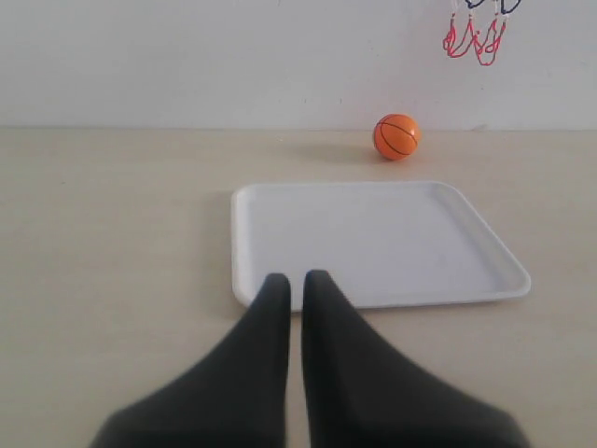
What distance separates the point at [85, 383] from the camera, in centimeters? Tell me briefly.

The camera is separated from the point at [85, 383] by 31.5 cm.

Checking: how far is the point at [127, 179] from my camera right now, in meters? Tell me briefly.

Along the camera's viewing axis, the point at [127, 179] is 0.555 m out.

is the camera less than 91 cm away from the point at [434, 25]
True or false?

True

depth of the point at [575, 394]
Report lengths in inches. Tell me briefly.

The point at [575, 394] has a depth from the camera of 12.6 in.

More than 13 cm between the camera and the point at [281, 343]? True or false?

False

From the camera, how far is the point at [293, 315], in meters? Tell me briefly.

The distance between the lens and the point at [293, 315] is 0.105 m.

